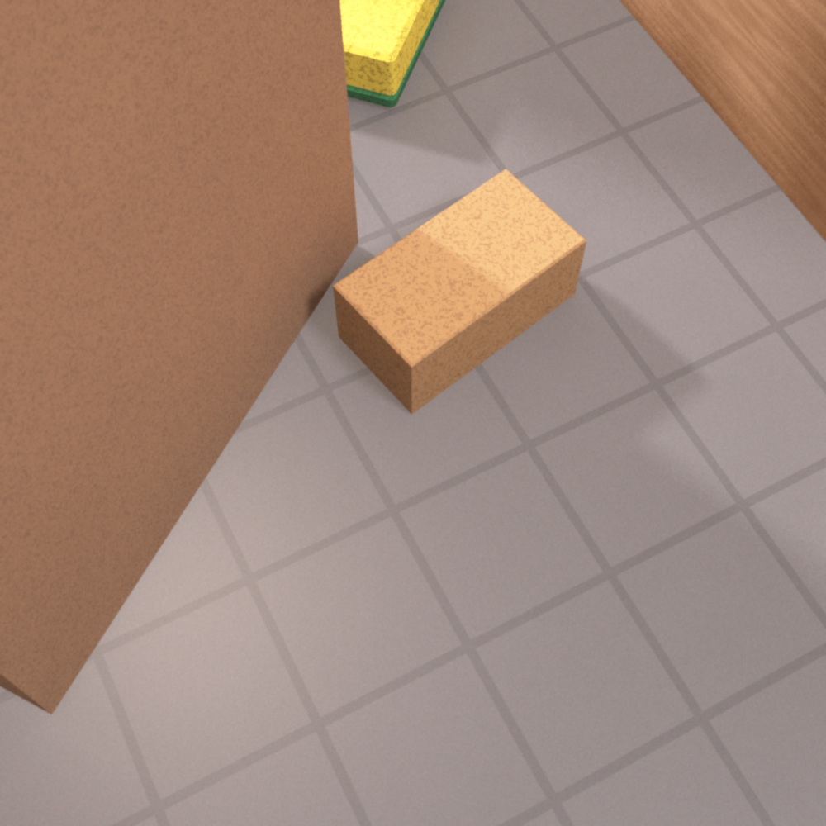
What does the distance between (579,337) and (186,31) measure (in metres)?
0.199

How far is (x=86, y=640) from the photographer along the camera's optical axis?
0.344 meters

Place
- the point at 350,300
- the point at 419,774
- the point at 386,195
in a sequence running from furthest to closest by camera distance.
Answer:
the point at 386,195 → the point at 350,300 → the point at 419,774

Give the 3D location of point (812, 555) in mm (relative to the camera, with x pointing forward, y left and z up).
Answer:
(368, -132, -47)

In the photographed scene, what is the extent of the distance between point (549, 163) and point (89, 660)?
0.255 metres

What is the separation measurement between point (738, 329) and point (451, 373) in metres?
0.109

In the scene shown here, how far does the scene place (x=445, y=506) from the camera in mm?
377

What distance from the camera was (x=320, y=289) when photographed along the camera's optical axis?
409 millimetres

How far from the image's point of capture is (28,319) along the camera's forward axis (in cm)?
24.4

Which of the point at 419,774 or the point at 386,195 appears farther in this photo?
the point at 386,195

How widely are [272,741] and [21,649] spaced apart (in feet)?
0.267

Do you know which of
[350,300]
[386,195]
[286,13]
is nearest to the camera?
[286,13]

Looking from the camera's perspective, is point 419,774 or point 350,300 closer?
point 419,774

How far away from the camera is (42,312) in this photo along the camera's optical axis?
0.248 m

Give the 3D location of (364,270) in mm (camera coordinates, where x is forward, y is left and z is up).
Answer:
(380, 16, 49)

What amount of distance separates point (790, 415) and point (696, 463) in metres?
0.040

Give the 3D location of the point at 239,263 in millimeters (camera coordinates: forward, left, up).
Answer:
(334, 52, 45)

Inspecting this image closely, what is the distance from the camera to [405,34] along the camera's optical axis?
44.1 cm

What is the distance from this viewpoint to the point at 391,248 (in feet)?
1.262

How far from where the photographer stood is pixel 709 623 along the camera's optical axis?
0.358m

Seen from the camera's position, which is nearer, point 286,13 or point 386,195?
point 286,13

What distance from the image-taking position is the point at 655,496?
1.242 ft
